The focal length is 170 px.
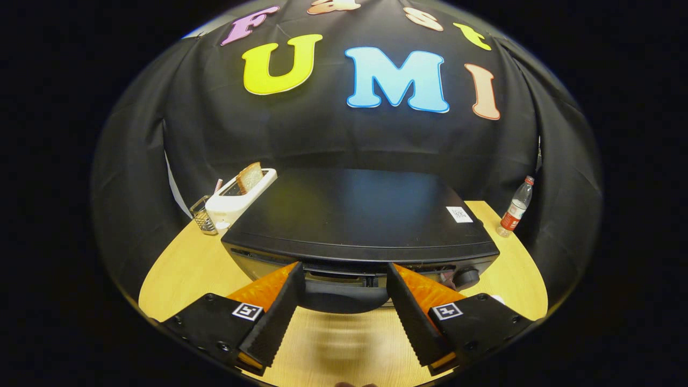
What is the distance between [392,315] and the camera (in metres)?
0.217

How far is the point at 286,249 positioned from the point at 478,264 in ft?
0.657

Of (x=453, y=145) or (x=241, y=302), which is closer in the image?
(x=241, y=302)

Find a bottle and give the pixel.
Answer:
(515, 208)

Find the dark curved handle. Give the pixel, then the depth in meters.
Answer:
(344, 298), 0.114 meters

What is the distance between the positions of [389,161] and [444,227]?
1.410 feet

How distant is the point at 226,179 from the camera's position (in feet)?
1.861

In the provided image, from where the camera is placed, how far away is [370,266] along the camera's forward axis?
135 mm

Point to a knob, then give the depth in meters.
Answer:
(465, 277), 0.140 meters

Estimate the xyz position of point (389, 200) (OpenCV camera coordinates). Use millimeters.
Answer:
(53, 6, 220)

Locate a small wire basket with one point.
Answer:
(203, 216)

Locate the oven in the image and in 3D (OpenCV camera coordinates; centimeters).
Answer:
(360,215), at (1.3, 2.4, 19.1)

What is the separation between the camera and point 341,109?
1.558 ft

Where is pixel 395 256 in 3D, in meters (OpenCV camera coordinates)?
(0.040, 0.059, 0.138)

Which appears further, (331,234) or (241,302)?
(331,234)

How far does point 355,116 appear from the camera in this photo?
1.598ft

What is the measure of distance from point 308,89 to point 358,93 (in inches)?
6.26

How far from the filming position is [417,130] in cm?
50.5

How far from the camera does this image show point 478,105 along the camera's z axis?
420 mm

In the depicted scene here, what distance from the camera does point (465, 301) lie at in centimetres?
5.9

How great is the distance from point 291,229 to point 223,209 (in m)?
0.188

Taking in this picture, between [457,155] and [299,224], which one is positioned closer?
[299,224]

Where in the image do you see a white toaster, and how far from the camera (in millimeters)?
(236, 200), 269 millimeters
